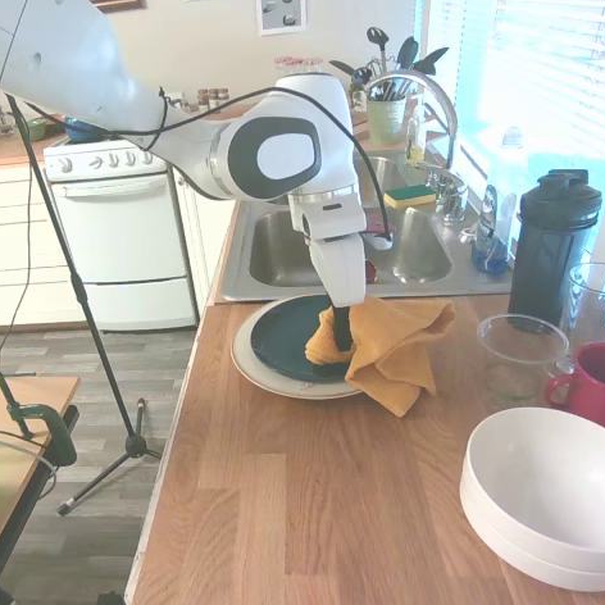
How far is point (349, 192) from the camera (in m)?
0.589
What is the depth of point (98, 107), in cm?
48.0
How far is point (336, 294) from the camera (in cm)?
56.4
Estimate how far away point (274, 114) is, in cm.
53.5
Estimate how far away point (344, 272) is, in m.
0.557
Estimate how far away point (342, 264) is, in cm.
55.6
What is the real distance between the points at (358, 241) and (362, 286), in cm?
5.0
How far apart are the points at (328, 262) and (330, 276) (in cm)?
1.6
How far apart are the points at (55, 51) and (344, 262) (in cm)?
34.2
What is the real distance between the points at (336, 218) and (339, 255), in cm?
4.1
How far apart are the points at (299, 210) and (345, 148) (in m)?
0.087
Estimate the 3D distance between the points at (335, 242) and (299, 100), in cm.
15.9
